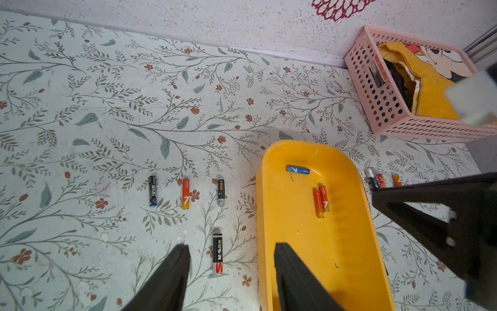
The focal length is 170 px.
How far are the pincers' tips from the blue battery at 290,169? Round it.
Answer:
24 cm.
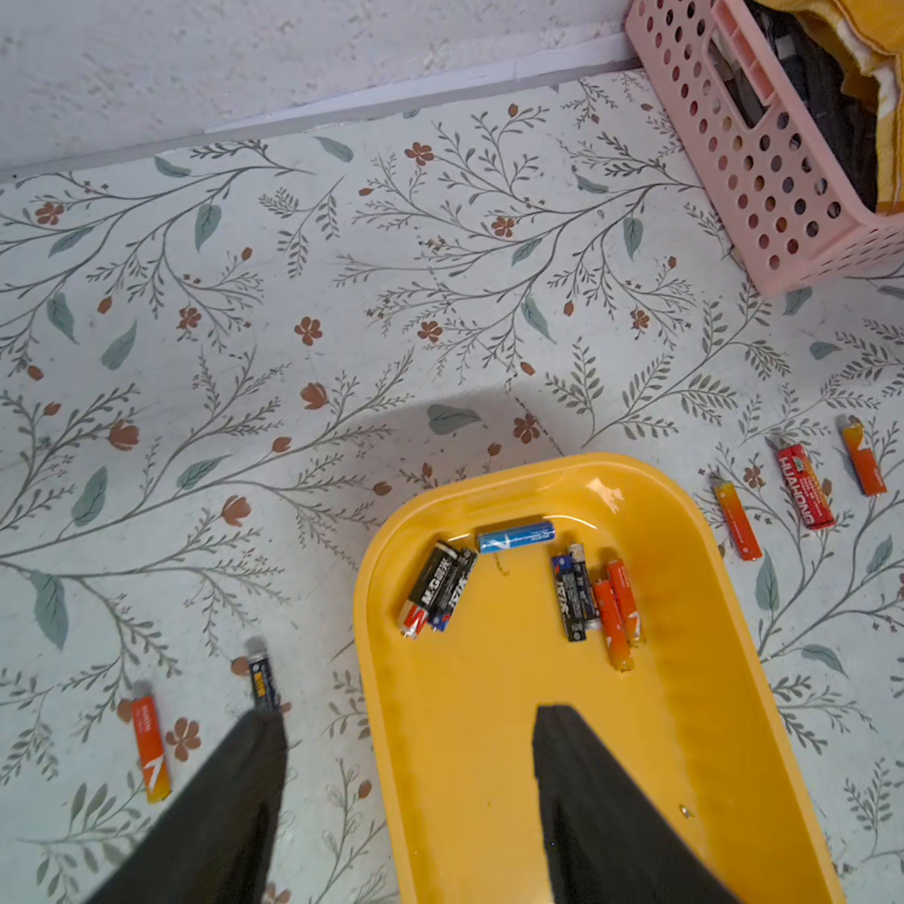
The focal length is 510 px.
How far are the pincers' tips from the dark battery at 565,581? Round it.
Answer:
19 cm.
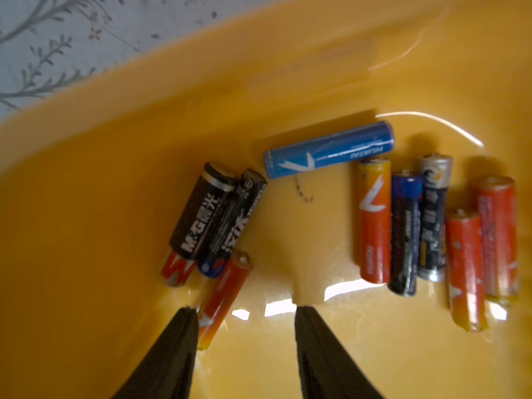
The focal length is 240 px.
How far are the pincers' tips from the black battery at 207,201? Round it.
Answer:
5 cm.
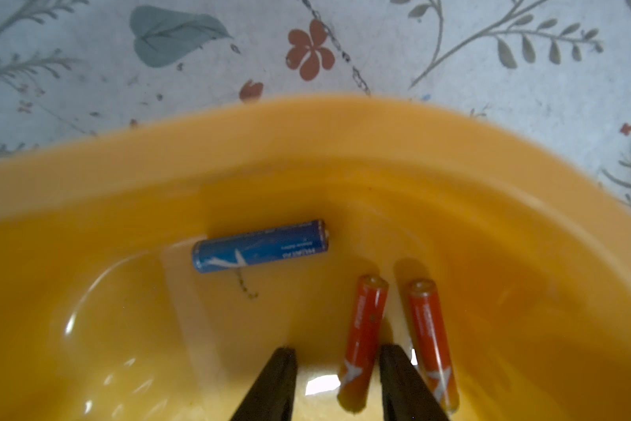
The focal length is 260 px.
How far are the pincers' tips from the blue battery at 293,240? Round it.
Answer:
5 cm.
